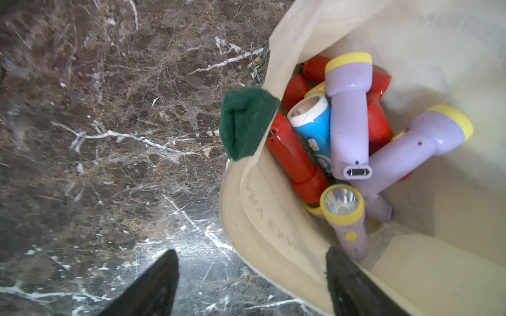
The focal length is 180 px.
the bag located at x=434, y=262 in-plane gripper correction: right: 7.8in / down: 3.7in
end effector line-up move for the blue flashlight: right: 2.4in / up: 1.5in
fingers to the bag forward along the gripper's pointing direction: 2.5in
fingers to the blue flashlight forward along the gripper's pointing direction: 5.3in
